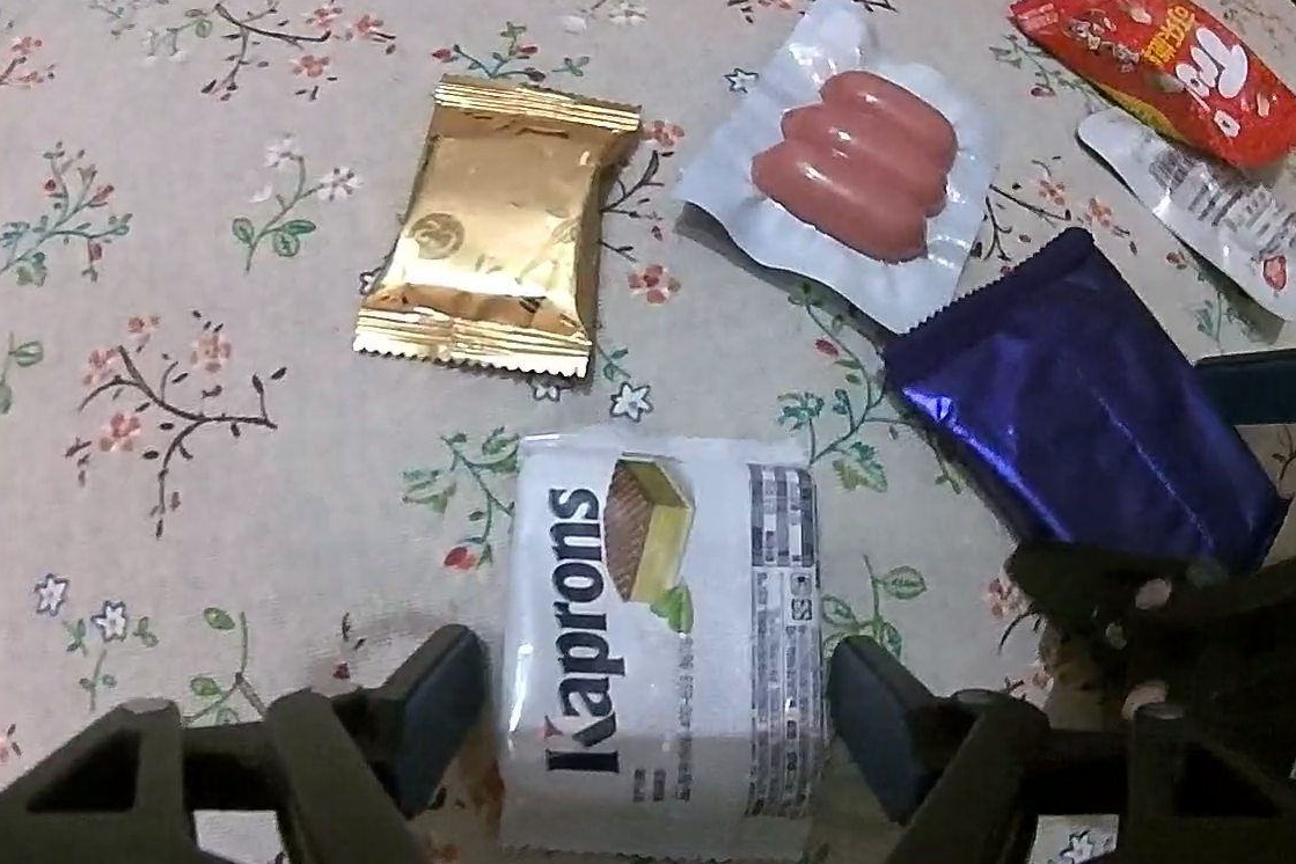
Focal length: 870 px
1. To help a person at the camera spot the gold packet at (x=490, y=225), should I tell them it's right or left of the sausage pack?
left
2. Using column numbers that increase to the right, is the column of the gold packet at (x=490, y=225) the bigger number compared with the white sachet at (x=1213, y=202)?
no
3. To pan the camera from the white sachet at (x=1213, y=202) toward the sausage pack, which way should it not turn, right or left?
right
